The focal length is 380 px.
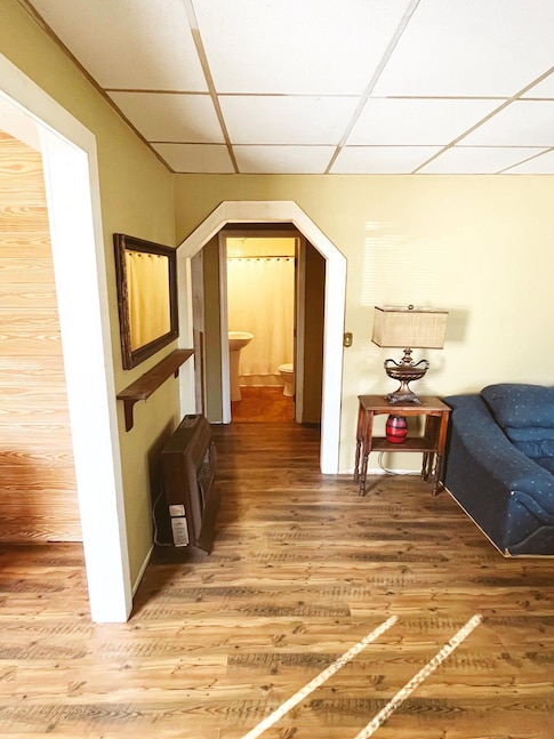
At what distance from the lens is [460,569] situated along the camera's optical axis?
85.5 inches

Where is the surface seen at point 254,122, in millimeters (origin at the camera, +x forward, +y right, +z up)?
(1859, -114, 1203)

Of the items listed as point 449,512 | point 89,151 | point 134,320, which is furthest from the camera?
point 449,512

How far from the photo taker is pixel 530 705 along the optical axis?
4.84 ft

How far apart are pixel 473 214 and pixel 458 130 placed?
103cm

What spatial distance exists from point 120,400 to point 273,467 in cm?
189

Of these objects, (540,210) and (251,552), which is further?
(540,210)

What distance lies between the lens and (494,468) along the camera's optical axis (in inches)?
91.3

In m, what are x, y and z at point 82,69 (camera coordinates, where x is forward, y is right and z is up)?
(1.38, -0.71, 1.09)

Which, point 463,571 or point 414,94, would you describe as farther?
point 463,571

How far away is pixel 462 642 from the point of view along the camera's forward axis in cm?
173

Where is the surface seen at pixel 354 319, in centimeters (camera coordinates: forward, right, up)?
(300, 60, 40)

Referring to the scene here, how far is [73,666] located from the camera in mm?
1586

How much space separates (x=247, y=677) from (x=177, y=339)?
2.08m

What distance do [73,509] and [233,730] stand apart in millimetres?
1478

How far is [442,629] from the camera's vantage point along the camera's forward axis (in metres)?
1.79

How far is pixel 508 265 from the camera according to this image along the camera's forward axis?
115 inches

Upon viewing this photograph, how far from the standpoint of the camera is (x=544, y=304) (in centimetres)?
300

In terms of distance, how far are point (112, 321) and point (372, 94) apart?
1.46 metres

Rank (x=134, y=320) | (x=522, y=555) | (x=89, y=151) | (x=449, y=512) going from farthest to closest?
1. (x=449, y=512)
2. (x=522, y=555)
3. (x=134, y=320)
4. (x=89, y=151)

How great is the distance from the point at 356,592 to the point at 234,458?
69.3 inches

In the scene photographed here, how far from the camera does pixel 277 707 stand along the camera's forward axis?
145 cm

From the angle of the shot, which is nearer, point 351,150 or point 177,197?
point 351,150
